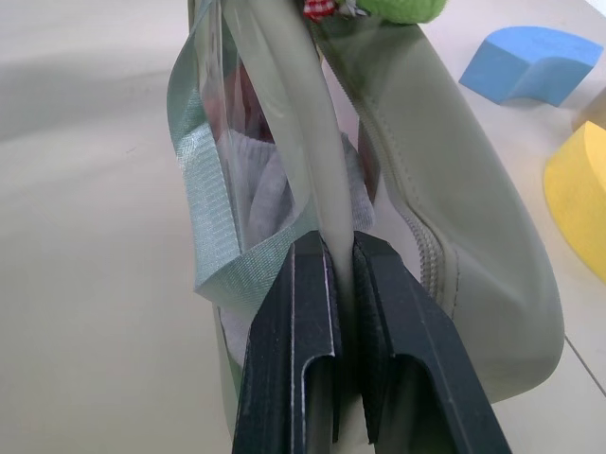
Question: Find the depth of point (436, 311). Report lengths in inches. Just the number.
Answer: 2.5

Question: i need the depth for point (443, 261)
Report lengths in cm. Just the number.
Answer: 9.5

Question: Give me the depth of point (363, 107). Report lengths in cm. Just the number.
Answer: 12.5

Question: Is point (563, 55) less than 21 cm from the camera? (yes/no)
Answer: no

